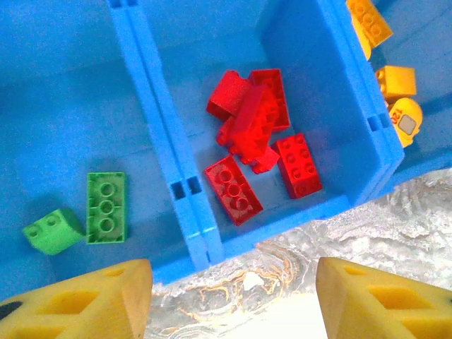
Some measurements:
Suppose the image is rotated so its right edge becomes the top edge. Would the red lego at pixel (234, 192) be above or below the green brick at pixel (107, 229)?
1. above
2. below
1
Suppose the green lego at pixel (55, 232) got nudged directly away from the red lego at pixel (234, 192). Would it move to the right or left in the image?
1. right
2. left
2
Which way, right or left, is the wrong direction to pan the camera to centre the green brick at pixel (107, 229)?
1. left
2. right
2
